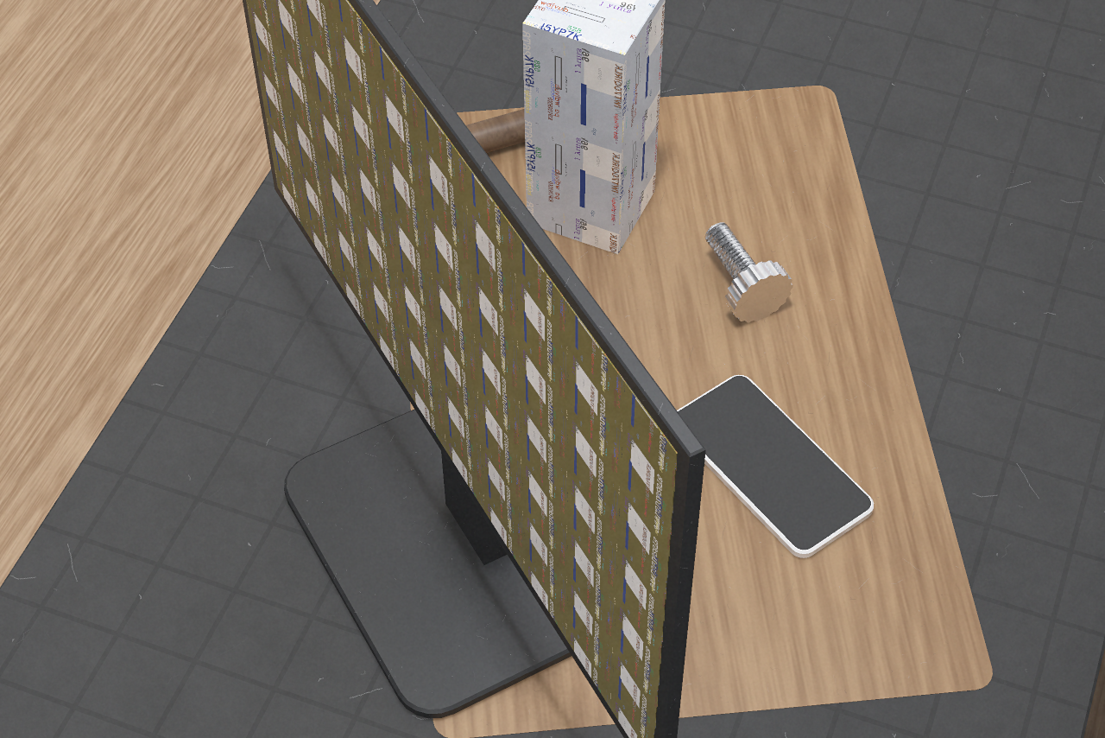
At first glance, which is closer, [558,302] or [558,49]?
[558,302]

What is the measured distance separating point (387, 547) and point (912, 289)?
43.8 cm

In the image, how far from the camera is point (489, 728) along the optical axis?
1.205 metres

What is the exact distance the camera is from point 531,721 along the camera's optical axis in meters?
1.208

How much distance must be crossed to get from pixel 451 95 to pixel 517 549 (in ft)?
1.749

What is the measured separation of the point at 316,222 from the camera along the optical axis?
126.5 centimetres

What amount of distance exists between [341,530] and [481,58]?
470 mm

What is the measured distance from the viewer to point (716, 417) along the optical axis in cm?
134.1

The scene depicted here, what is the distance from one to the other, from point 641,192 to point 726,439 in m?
0.221

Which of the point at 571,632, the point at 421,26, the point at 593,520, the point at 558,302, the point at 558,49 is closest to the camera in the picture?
the point at 558,302

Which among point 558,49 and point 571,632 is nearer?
point 571,632

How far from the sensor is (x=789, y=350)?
138.8 centimetres

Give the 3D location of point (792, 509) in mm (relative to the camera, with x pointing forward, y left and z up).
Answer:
(1294, -161, -94)

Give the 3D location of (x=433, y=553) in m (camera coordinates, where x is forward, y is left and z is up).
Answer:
(1.272, 0.078, -0.121)

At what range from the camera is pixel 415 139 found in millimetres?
986

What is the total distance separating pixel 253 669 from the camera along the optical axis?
1.232 metres

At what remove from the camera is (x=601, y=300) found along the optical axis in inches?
55.80
